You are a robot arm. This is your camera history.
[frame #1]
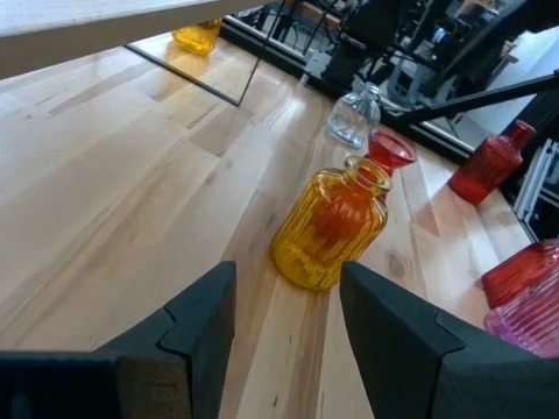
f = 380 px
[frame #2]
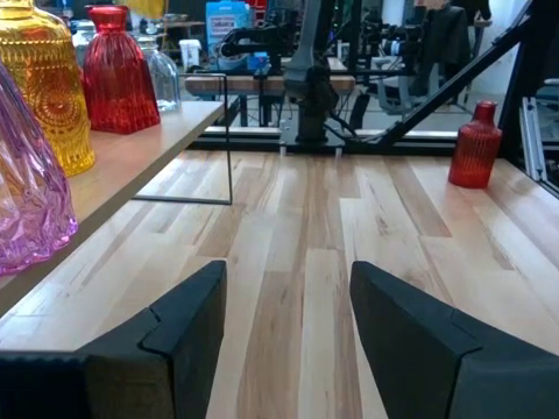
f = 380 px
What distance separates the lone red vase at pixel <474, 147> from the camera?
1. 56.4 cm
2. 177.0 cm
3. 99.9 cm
1
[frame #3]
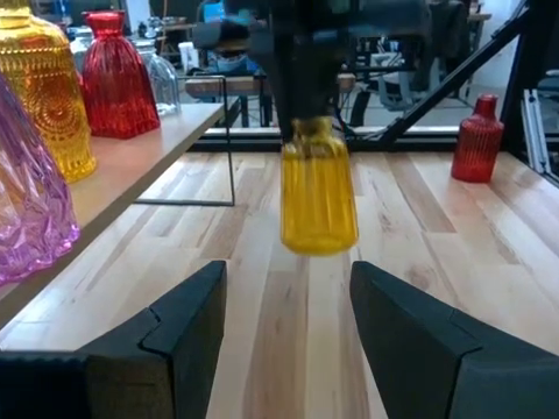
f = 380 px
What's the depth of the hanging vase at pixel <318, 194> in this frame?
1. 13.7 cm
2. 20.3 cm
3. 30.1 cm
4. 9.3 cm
3
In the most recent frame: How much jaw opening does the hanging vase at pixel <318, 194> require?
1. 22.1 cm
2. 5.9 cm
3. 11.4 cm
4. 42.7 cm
2
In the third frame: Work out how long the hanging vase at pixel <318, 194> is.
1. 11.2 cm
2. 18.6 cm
1
